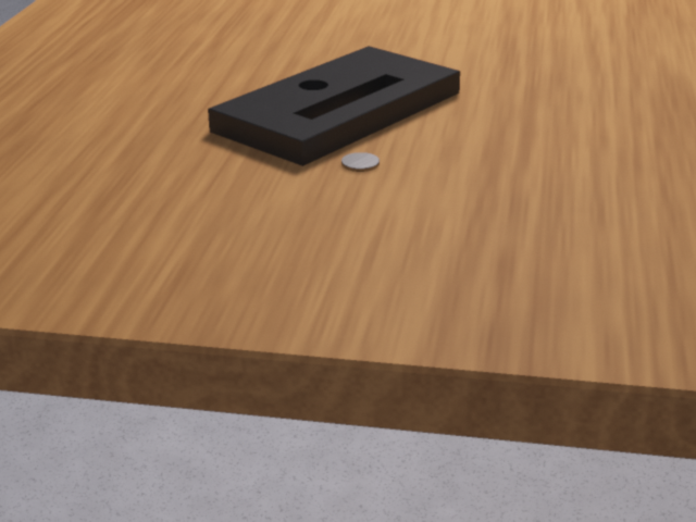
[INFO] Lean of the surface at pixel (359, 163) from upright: 88°
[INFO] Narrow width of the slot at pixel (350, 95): 14 mm
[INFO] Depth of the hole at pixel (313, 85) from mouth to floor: 5 mm
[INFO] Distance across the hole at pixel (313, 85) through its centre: 16 mm
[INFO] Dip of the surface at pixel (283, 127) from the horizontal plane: 1°
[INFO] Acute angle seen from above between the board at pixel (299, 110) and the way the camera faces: 42°
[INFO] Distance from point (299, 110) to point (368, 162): 55 mm
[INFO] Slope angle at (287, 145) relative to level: 90°
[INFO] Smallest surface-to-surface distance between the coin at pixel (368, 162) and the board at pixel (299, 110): 10 mm
